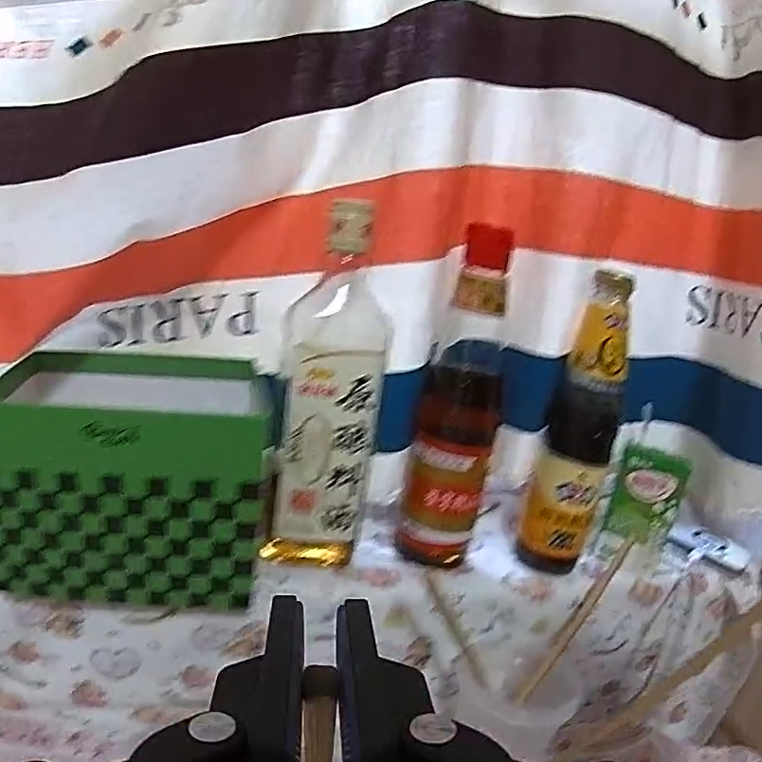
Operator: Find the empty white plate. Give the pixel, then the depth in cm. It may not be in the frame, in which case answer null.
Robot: null
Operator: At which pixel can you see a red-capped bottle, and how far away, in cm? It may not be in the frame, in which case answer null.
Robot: (458, 438), 40.0 cm
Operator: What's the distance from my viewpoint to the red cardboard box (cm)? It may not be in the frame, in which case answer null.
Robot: null
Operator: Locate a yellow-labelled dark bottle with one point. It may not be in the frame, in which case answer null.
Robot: (584, 438)
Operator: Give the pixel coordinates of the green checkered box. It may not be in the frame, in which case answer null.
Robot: (124, 495)
